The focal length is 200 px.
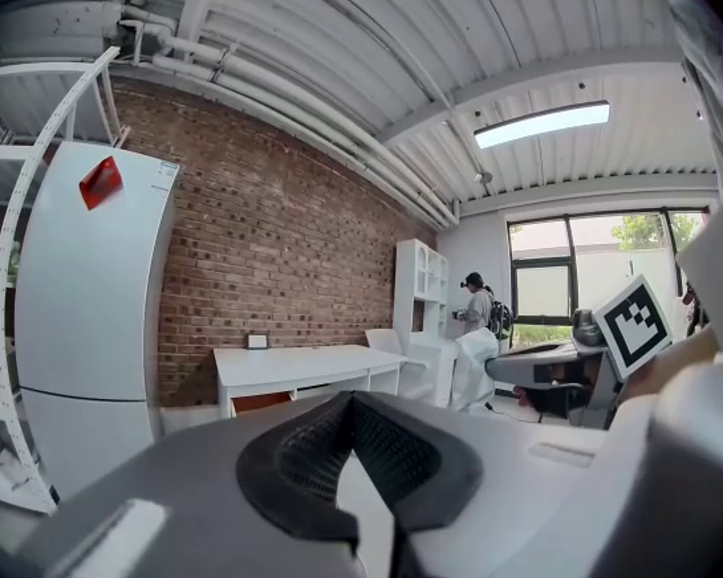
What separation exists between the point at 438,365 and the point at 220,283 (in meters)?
1.969

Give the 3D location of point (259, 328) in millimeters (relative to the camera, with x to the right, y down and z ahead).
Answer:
(-718, 273, 1297)

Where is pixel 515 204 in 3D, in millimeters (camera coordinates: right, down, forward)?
(2428, -1343, 2628)

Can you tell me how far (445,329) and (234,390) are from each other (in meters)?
2.860

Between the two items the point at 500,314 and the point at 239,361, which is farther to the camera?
the point at 500,314

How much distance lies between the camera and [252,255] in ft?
4.213

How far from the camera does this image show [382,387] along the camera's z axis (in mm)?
1399

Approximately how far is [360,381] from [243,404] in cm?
75.5

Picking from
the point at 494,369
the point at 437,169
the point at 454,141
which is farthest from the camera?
the point at 437,169

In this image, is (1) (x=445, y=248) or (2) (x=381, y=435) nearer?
(2) (x=381, y=435)

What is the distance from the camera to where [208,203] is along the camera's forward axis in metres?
1.063

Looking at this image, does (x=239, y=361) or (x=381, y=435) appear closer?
(x=381, y=435)

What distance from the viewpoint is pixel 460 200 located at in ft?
10.316

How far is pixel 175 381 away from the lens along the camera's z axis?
86.9cm

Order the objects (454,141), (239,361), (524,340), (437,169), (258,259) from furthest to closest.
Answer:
(524,340) → (437,169) → (454,141) → (258,259) → (239,361)

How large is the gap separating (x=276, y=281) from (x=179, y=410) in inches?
42.85

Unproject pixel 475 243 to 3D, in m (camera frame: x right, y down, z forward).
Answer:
(1.887, -0.766, 3.057)

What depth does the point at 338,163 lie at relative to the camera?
190.7 centimetres

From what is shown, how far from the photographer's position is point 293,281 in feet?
4.953

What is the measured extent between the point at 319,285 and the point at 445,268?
2.037 metres

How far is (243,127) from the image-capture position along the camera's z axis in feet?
3.921

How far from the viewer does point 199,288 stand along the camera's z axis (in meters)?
1.027

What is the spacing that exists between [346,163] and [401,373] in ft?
7.650
